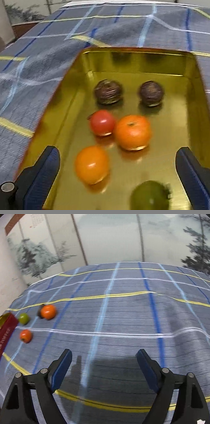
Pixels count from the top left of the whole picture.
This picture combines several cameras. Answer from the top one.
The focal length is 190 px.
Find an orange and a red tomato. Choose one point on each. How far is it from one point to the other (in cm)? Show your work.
Orange: at (133, 132), depth ≈ 19.3 cm
Red tomato: at (102, 122), depth ≈ 21.3 cm
Offset in the image plane ≈ 3.5 cm
Depth offset = 21.3 - 19.3 = 2.0 cm
Straight-line distance = √(offset in the image plane² + depth offset²) = √(3.5² + 2.0²) = 4.0 cm
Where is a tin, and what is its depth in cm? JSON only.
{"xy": [204, 105], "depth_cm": 20.1}
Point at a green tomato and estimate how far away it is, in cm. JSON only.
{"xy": [150, 201], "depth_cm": 13.9}
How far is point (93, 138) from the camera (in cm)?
23.0
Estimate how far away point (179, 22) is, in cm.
43.2
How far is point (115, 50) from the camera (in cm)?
28.2
